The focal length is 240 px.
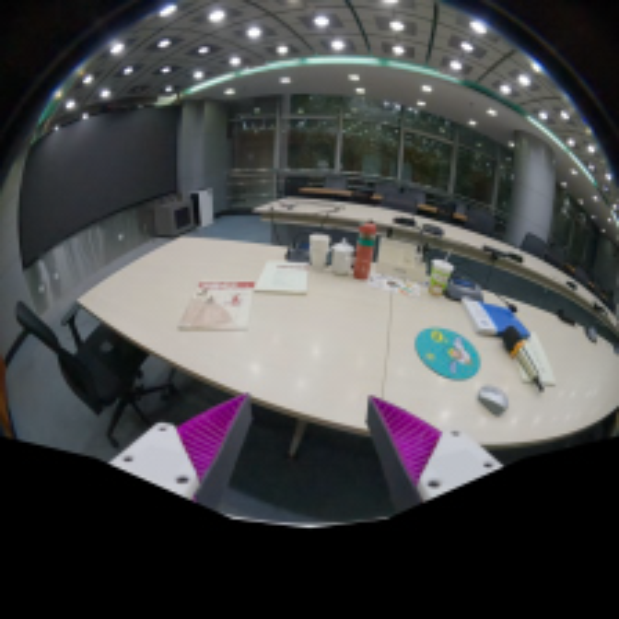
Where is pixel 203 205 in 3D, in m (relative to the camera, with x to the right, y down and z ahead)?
(-2.074, -1.998, 4.069)

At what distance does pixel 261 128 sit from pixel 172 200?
8.420 feet

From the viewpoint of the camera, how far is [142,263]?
1.039 metres

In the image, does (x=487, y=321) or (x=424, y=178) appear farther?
(x=424, y=178)

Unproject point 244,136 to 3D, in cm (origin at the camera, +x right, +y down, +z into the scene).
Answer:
(-153.1, -402.7, 444.1)

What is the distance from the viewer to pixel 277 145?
445.3 cm

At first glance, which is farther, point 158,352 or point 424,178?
point 424,178

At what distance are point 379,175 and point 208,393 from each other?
523.6 cm

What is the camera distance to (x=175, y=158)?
139.12 inches

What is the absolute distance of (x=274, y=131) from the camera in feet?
14.036

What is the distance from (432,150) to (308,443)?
5797mm

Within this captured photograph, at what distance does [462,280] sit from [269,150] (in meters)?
5.295

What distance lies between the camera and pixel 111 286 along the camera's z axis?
840mm

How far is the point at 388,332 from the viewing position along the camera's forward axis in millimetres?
677

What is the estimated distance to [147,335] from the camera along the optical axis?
1.976ft

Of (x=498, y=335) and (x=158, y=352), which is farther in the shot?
(x=498, y=335)

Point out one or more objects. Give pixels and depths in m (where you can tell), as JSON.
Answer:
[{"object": "large pale table", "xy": [319, 338], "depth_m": 0.644}, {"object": "small grey mouse", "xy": [493, 399], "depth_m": 0.422}, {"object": "pink booklet", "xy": [216, 305], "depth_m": 0.746}, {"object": "white sheet", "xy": [283, 277], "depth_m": 0.912}, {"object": "dark chair", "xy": [73, 360]}, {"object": "round blue mouse mat", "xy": [449, 352], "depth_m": 0.605}]

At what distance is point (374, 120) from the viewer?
3.895 m
